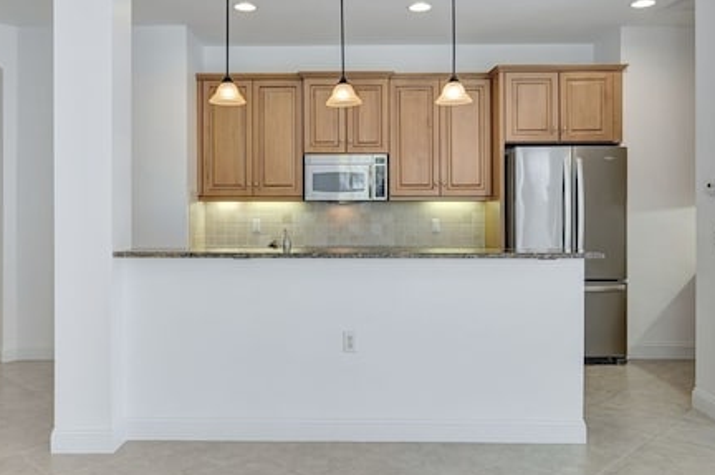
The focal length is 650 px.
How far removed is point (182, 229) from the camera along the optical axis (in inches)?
221

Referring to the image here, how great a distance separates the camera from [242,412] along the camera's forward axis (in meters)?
3.60

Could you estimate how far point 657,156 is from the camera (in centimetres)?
584

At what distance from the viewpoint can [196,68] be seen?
5.92m

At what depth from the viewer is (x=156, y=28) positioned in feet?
18.1

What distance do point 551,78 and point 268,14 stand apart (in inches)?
98.9

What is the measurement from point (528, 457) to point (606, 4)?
3.48m

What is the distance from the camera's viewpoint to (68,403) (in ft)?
11.1

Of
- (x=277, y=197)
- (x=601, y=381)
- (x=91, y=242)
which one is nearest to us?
(x=91, y=242)

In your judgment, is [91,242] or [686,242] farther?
[686,242]

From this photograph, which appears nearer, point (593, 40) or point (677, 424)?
point (677, 424)

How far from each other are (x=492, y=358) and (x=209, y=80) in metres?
3.74

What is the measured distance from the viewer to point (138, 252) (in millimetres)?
3438

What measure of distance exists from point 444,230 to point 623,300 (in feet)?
5.47

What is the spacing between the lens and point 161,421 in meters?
3.58

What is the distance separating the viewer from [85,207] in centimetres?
333

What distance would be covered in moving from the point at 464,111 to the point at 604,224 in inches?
61.4

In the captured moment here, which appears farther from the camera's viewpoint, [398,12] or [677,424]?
[398,12]

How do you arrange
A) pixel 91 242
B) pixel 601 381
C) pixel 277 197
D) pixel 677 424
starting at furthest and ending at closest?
pixel 277 197
pixel 601 381
pixel 677 424
pixel 91 242

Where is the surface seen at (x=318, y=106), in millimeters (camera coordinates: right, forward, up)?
(-360, 5885, 1200)

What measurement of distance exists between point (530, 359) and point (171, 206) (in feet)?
11.1

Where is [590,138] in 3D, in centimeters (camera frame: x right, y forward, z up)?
(202, 571, 87)

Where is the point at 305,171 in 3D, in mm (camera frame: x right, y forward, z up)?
(-483, 5913, 610)
